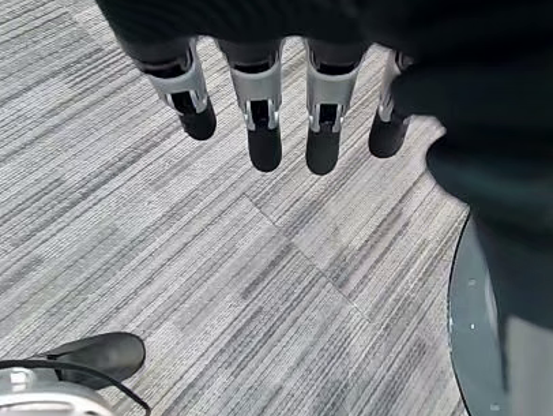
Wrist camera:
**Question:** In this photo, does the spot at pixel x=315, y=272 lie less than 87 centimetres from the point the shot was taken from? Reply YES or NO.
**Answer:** YES

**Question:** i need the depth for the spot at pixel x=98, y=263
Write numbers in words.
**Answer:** Fifty-six centimetres

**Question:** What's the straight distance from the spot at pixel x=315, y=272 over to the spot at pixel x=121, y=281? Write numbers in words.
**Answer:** Twenty-eight centimetres

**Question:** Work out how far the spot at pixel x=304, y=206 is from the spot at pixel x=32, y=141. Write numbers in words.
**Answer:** Thirty-nine centimetres

